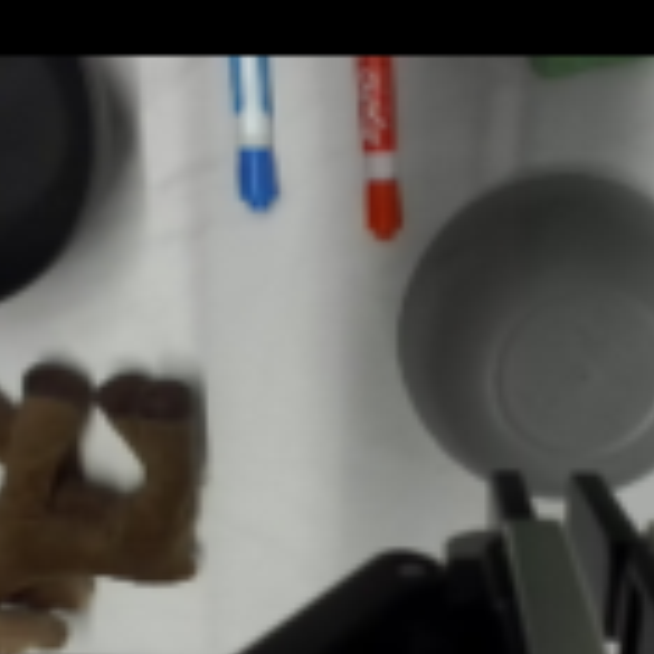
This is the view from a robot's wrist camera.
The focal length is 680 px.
[INFO] which farther the grey bowl located at (567, 327) or the surface at (187, 623): The surface at (187, 623)
[INFO] distance camera to the brown toy located at (47, 511): 37.7 cm
[INFO] the surface at (416, 505) z-depth: 39.6 cm
[INFO] range to the surface at (103, 444): 40.8 cm
[INFO] the surface at (304, 299) observed depth: 37.8 cm
